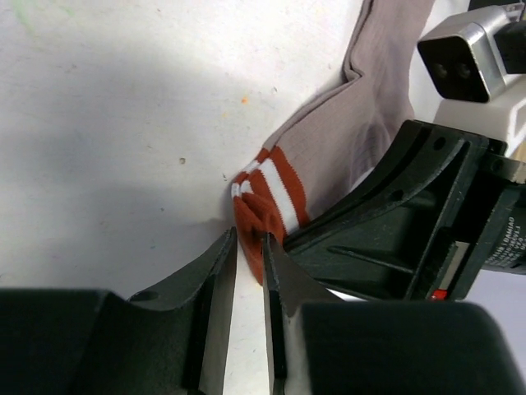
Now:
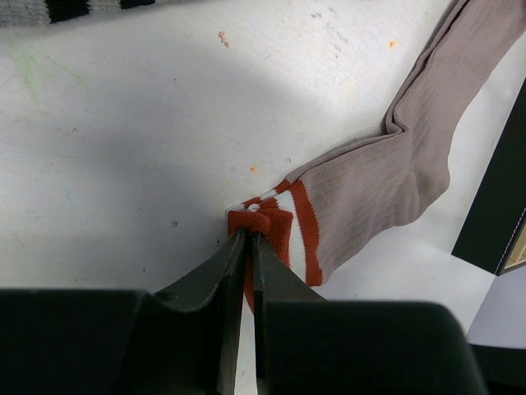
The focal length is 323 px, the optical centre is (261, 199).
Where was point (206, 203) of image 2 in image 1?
[207, 137]
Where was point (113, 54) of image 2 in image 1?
out of view
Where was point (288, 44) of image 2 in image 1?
out of view
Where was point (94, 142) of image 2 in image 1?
[94, 79]
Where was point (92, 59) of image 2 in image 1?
out of view
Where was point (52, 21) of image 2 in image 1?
out of view
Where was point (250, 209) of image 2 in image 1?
moved
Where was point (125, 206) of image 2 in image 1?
[134, 144]
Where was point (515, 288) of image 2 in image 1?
hidden
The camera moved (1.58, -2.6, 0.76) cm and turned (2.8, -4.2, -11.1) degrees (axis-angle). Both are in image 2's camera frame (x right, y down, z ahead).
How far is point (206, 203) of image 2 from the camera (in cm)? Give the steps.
In image 1: (207, 137)
Lens distortion: small
Without the rotation = (207, 137) rotated by (-2.8, 4.2, 11.1) degrees = (242, 147)
Shift in y = 147 - 203 = -56 px
Pixels from centre = 147 - 199 = -52 px
Depth = (focal length · move down - pixels from centre · move ahead) / shift = (323 · (-2.6) - (-52) · 0.76) / (-56) = (-839.8 - (-39.52)) / (-56) = -800.28 / (-56) = 14.3 cm
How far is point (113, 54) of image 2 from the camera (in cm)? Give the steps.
In image 1: out of view, so can't triangulate
Depth ≈ 10.2 cm
